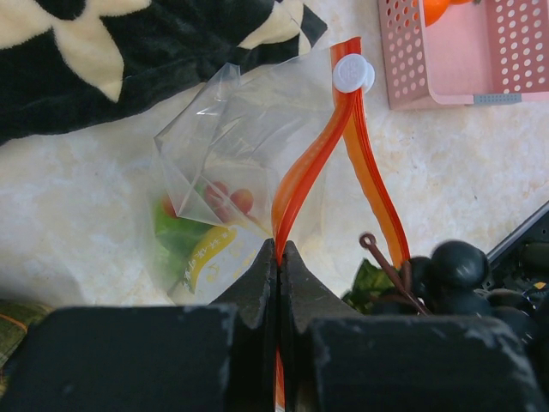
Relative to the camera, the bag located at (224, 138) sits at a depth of 37.3 cm.
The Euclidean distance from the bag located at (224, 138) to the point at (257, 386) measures 33.5 cm.
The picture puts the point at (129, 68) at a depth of 26.8 cm.
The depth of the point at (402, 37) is 39.9 cm.
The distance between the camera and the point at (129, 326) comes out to 3.3 cm.
